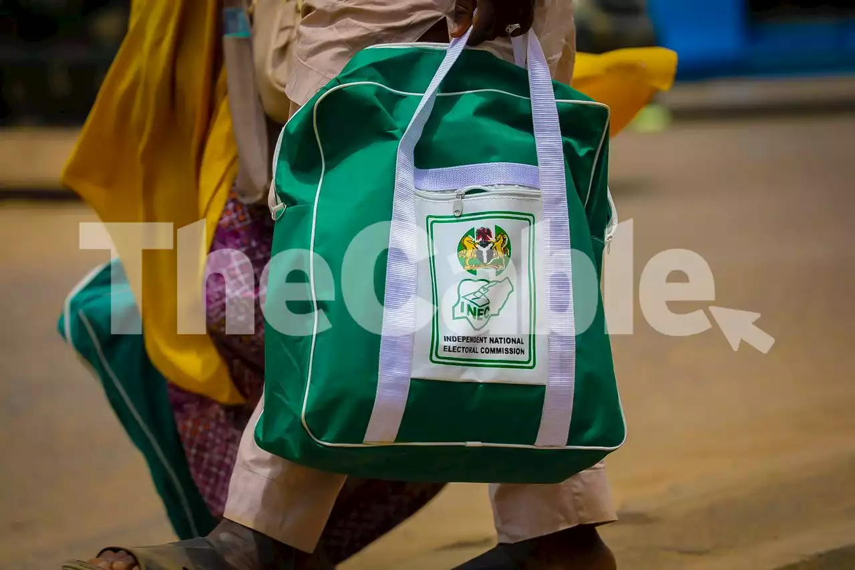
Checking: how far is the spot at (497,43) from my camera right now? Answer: Approximately 1.62 meters.
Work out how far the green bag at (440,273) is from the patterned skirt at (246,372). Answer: About 0.50 meters.
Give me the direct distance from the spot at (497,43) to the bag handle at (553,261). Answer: It's about 0.27 meters.
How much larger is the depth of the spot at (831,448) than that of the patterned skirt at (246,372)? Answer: About 0.59 meters further away.
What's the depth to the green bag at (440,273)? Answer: About 1.50 meters.
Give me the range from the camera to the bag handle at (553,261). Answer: Close to 1.52 meters.
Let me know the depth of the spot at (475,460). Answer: That's 1.51 meters.
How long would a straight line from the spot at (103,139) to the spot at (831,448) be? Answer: roughly 1.36 meters
